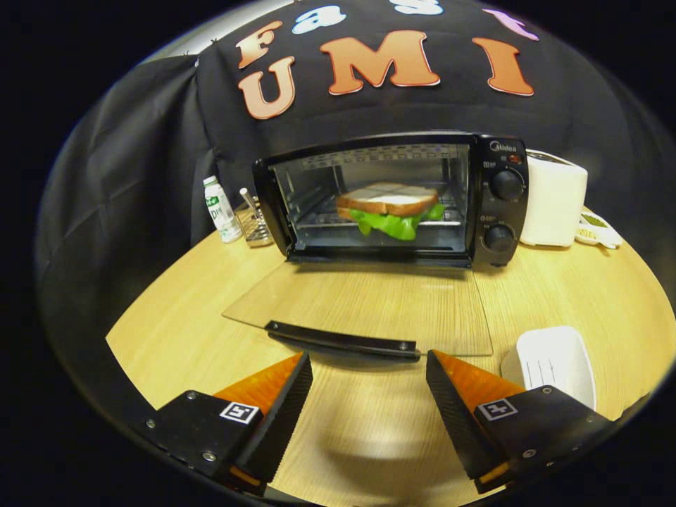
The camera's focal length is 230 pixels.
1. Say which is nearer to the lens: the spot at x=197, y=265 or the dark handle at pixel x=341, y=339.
the dark handle at pixel x=341, y=339
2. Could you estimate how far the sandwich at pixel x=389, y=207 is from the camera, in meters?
0.26 m
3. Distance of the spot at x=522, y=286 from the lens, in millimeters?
208 mm
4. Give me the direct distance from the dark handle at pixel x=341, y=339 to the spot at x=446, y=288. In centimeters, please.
15 cm
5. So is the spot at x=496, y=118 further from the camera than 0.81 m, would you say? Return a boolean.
false
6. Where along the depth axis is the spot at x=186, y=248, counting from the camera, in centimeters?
82 cm
